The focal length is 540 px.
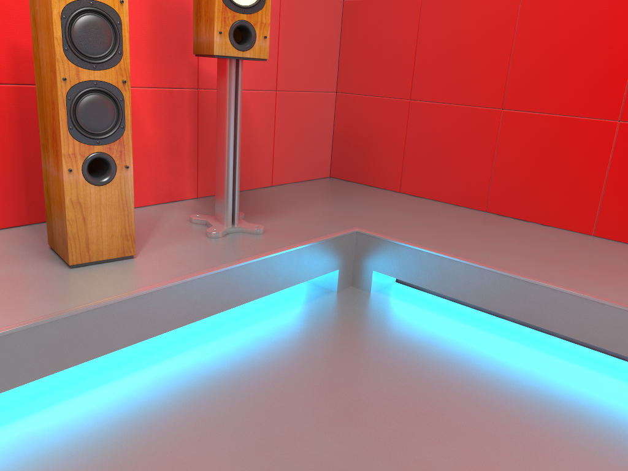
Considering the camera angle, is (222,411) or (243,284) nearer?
(222,411)

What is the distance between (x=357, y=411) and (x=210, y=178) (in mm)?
1495

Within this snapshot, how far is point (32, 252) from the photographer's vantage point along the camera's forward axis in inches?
68.6

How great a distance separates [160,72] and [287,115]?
0.81 m

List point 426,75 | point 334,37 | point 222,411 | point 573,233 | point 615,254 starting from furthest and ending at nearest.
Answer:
point 334,37, point 426,75, point 573,233, point 615,254, point 222,411

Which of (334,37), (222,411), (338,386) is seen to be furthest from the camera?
(334,37)

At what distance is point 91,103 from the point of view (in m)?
1.53

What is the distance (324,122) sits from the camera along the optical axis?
124 inches

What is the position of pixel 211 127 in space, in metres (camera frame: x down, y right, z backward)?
(-0.50, -0.48, -2.54)

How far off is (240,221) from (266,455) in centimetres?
108

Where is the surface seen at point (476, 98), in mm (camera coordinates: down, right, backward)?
(-663, 787, -2630)

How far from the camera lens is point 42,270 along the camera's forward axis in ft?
5.27

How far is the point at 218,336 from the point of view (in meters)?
1.81

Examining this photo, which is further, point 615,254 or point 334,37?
point 334,37

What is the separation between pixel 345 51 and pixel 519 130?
110 cm

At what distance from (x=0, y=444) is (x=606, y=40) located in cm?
251

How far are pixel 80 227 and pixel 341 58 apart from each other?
6.49 feet

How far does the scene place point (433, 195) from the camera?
2877 mm

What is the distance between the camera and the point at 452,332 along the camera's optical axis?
196 centimetres

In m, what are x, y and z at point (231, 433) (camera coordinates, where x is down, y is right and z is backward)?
(0.49, -0.20, -1.34)

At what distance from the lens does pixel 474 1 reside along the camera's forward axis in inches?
101

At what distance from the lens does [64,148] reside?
1522 mm

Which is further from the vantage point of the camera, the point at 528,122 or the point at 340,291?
the point at 528,122
